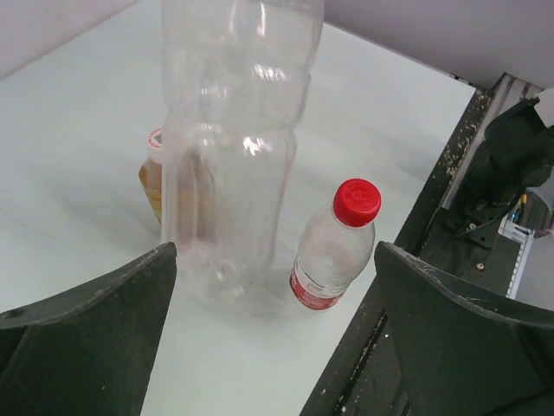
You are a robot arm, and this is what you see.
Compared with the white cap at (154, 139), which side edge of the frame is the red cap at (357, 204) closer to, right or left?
Right.
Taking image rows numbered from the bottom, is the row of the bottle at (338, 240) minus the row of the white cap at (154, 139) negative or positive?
Negative.
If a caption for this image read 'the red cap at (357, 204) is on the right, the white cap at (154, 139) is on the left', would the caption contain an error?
No.
